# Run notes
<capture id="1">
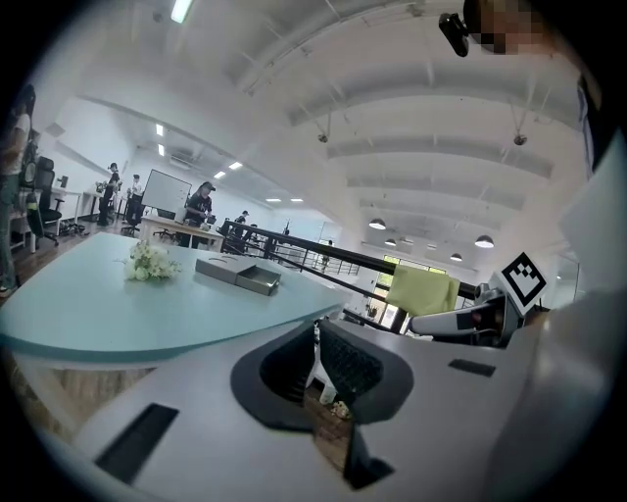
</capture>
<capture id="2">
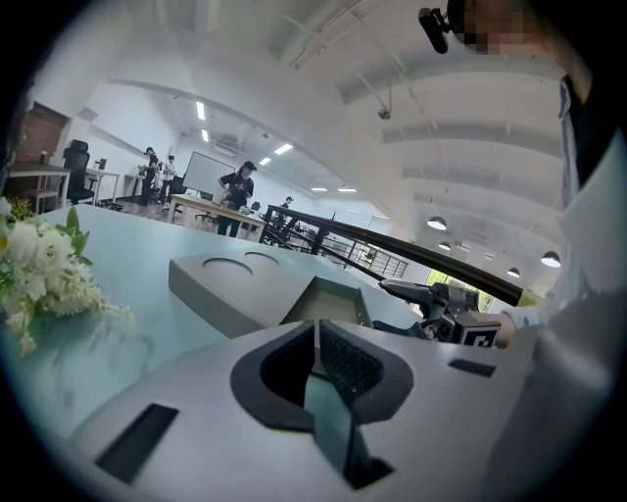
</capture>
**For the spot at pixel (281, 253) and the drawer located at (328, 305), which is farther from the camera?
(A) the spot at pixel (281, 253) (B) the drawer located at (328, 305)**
(A) the spot at pixel (281, 253)

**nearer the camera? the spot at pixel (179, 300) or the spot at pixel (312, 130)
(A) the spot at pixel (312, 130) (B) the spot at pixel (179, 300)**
(B) the spot at pixel (179, 300)

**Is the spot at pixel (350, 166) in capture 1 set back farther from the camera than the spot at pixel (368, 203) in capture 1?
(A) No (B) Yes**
(A) No

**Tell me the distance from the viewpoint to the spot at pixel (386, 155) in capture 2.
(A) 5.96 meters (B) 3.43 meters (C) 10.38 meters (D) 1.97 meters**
(B) 3.43 meters

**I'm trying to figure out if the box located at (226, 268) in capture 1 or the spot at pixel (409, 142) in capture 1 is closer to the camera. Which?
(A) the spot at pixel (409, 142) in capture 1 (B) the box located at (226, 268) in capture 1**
(B) the box located at (226, 268) in capture 1

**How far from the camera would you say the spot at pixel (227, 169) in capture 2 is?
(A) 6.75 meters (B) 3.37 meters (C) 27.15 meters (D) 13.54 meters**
(B) 3.37 meters

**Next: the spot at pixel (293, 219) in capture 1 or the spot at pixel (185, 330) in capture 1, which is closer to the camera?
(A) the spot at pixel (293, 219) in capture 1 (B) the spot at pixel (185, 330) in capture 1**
(B) the spot at pixel (185, 330) in capture 1

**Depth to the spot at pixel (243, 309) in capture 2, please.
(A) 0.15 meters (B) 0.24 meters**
(A) 0.15 meters

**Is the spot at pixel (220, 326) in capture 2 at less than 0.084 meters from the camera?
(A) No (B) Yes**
(A) No

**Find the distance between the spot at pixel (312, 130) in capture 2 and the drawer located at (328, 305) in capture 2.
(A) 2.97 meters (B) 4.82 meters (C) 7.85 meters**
(A) 2.97 meters

